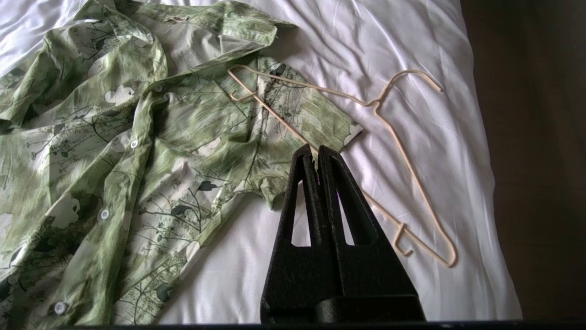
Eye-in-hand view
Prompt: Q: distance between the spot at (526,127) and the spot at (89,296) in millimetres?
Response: 1565

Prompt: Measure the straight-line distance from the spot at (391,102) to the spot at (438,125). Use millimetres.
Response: 72

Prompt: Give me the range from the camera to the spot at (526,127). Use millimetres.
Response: 1241

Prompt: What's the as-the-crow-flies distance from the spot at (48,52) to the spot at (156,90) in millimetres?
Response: 179

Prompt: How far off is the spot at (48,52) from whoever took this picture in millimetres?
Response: 450

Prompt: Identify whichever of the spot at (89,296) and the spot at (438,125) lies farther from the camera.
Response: spot at (438,125)

